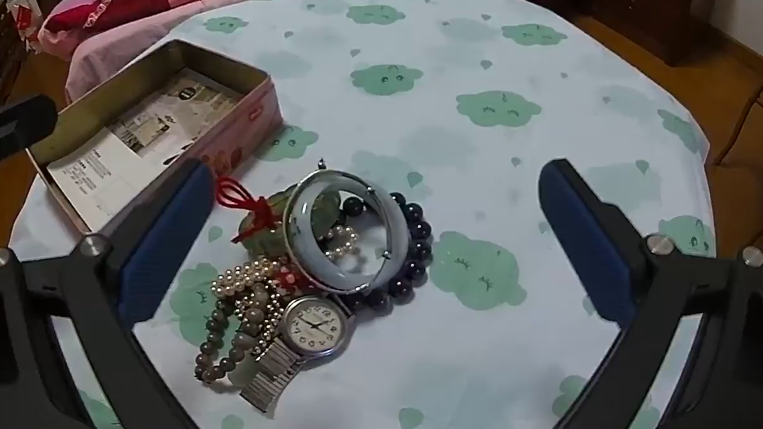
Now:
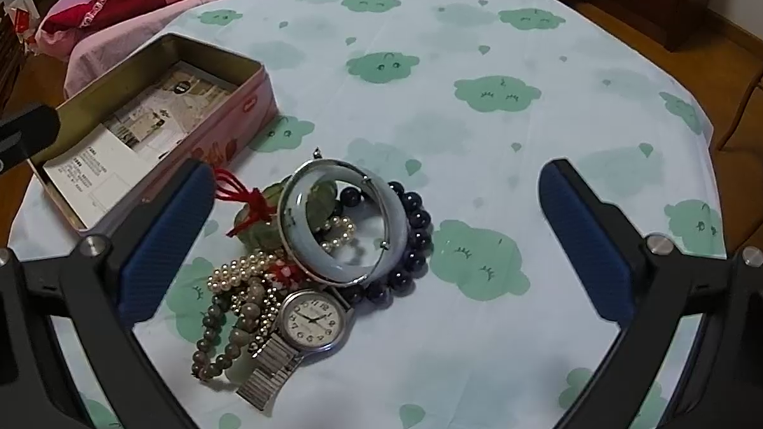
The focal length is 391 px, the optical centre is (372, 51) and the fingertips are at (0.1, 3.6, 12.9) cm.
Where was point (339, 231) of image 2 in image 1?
[342, 240]
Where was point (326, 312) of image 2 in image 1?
[328, 318]
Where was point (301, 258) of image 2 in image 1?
[305, 265]
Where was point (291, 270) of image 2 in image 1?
[295, 277]
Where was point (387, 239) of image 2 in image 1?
[388, 248]
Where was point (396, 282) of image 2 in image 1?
[396, 291]
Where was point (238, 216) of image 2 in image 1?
[242, 223]
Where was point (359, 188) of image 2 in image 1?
[362, 198]
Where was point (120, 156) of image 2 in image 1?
[125, 160]
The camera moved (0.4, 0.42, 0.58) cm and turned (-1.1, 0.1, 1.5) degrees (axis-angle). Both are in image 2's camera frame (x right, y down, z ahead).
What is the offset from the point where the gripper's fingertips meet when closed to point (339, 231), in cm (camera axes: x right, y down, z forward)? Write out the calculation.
Match in image 1: (342, 240)
Lens distortion: too large to triangulate
Estimated depth ≈ 20.3 cm
Right of the camera ≈ -1.9 cm
Down from the camera ≈ 10.1 cm
From the fingertips = (right, down, depth) - fingertips = (-1.9, 10.1, 20.3) - (0.1, 3.6, 12.9) = (-2.0, 6.5, 7.4) cm
Between the fingers? no
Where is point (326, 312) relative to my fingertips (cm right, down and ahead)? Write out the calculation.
Match in image 1: (328, 318)
Lens distortion: too large to triangulate
Estimated depth ≈ 16.6 cm
Right of the camera ≈ -2.3 cm
Down from the camera ≈ 13.3 cm
From the fingertips = (right, down, depth) - fingertips = (-2.3, 13.3, 16.6) - (0.1, 3.6, 12.9) = (-2.4, 9.7, 3.7) cm
Between the fingers? no
